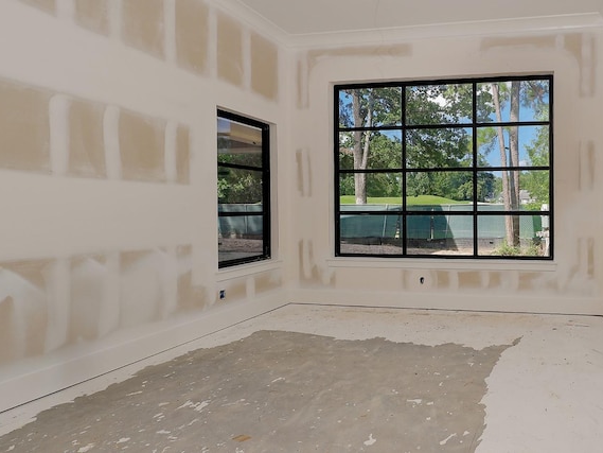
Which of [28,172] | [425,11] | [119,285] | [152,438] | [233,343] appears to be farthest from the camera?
[425,11]

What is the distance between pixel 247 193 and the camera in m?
5.84

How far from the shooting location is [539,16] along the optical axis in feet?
18.7

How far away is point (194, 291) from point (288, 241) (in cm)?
203

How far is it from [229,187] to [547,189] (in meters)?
3.47

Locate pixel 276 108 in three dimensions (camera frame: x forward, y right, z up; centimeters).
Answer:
(630, -29, 136)

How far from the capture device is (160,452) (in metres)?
2.55

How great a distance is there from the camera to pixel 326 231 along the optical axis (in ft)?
21.4

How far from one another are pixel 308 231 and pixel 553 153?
9.42 feet

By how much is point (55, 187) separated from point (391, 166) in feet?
13.3

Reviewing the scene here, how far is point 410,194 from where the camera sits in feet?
21.0

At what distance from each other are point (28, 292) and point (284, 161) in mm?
3816

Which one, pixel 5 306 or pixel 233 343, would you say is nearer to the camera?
pixel 5 306

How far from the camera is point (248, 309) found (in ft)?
18.5

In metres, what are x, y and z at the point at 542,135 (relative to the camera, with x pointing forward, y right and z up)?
(6.00, 2.66, 1.01)

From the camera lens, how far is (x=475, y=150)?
6168 mm

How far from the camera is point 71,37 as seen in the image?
350 centimetres

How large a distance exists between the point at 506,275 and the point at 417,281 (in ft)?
3.19

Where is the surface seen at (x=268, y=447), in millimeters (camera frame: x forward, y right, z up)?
(2599, -156, -1048)

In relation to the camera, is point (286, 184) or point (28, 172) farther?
point (286, 184)

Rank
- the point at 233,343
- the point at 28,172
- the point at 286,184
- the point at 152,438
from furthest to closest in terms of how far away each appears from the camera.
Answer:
the point at 286,184 > the point at 233,343 > the point at 28,172 > the point at 152,438

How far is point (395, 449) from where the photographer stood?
100 inches

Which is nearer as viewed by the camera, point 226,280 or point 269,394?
point 269,394
